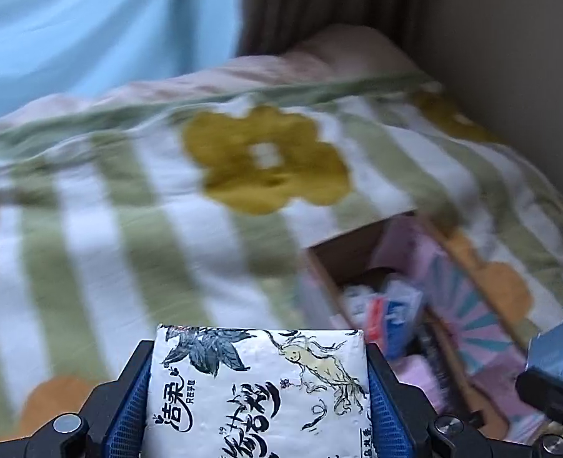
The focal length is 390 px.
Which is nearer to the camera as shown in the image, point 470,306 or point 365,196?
point 470,306

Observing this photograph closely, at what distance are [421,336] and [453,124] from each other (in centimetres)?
59.0

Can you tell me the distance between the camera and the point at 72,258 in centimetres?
44.1

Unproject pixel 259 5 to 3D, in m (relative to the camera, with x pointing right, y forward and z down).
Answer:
(-0.044, 0.812, -0.535)

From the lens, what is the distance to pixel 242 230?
0.502m

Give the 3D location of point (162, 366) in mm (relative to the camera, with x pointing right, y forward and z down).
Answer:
(-31, 92, 35)

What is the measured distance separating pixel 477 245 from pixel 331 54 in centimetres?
58.3

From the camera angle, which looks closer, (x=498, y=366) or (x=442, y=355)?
(x=498, y=366)

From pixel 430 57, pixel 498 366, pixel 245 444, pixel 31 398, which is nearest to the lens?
pixel 245 444

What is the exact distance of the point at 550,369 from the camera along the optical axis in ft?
0.466

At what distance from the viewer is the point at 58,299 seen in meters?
0.416

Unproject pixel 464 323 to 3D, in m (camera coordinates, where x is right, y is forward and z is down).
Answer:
(0.230, 0.434, 0.113)

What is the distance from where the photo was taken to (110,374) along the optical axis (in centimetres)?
38.4

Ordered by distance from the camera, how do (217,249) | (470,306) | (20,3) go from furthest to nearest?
(20,3), (217,249), (470,306)

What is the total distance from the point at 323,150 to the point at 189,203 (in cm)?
24.2

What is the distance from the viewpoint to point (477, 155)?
654 mm

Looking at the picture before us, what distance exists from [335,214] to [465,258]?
22.4 cm

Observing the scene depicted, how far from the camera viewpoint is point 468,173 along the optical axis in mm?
611

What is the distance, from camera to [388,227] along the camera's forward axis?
48.1 cm

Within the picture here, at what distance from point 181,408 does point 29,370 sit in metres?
0.400

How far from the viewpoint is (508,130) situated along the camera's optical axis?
0.902 metres

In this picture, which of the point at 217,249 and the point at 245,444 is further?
the point at 217,249

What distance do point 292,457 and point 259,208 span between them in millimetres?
456
